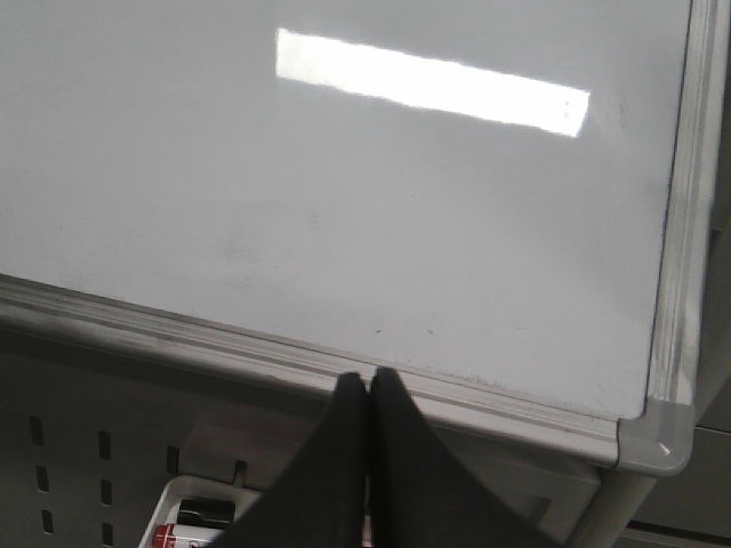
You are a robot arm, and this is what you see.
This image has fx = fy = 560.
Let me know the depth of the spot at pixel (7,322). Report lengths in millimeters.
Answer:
226 millimeters.
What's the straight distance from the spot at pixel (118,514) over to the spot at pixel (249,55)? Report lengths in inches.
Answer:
10.6 inches.
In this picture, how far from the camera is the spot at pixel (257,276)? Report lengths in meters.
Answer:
0.240 meters.
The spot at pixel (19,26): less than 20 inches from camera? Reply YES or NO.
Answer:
YES.
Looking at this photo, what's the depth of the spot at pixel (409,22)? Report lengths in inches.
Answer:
10.5 inches.
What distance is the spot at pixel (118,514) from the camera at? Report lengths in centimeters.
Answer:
32.9 centimeters.
